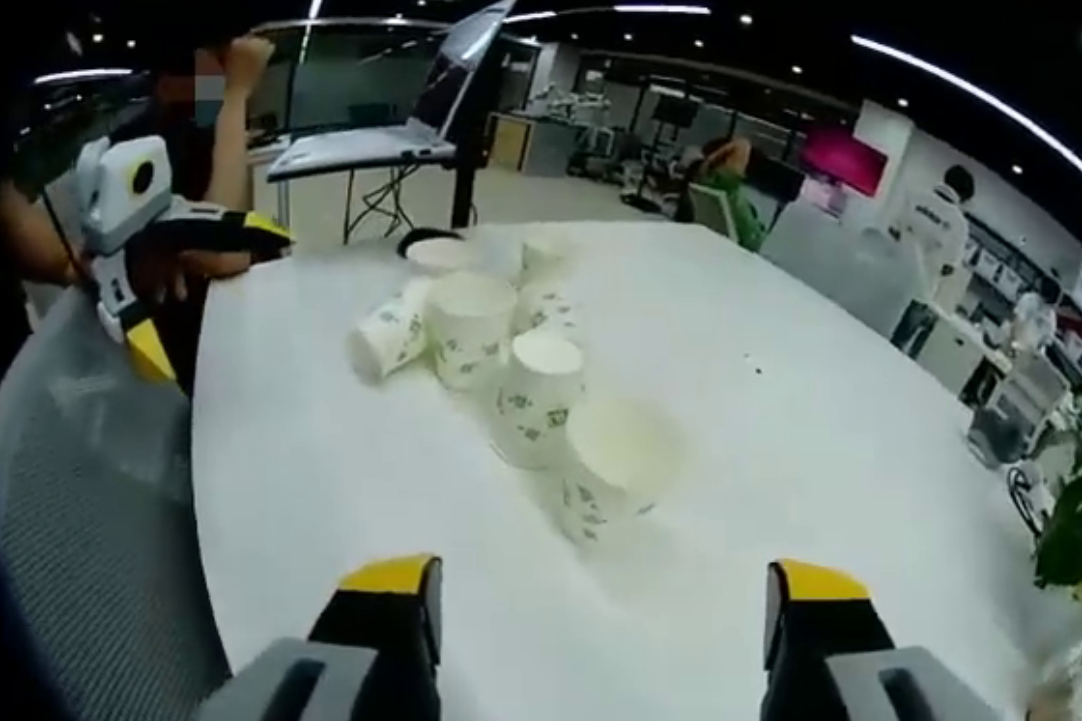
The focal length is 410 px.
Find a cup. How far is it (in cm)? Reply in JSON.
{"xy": [468, 304], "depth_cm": 30.3}
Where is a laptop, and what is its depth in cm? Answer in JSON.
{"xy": [416, 142], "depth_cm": 48.1}
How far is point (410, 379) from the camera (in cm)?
33.5
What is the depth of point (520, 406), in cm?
27.4
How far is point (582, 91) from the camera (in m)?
4.709
